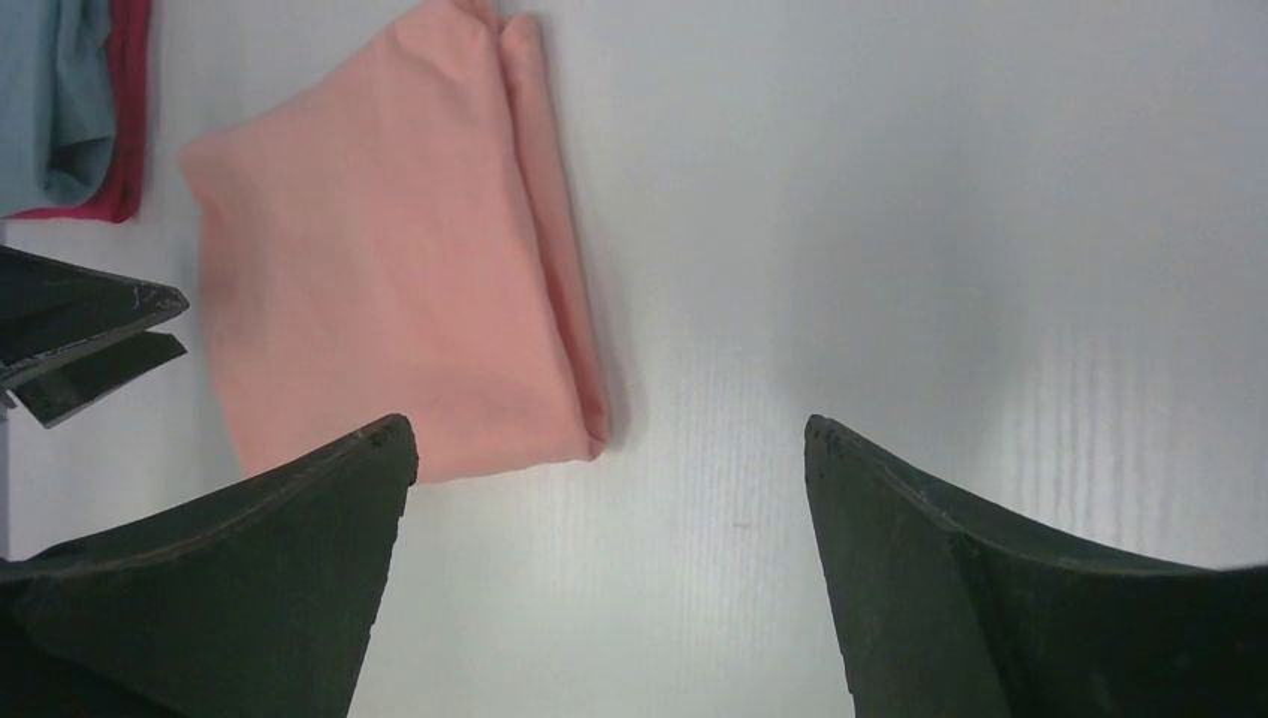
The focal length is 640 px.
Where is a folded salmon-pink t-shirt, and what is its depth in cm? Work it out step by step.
Pixel: (389, 286)
Endpoints: (349, 59), (427, 482)
Span in the image = √((427 - 349)² + (482 - 59)²) = 430 px
Physical span ≈ 22.1 cm
Distance from the camera = focal length · physical span / span in the image = 640 · 22.1 / 430 = 32.9 cm
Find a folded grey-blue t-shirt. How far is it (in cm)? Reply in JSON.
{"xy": [53, 97], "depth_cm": 41.6}
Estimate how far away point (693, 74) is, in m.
0.264
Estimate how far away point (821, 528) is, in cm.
13.2
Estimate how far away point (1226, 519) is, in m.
0.188
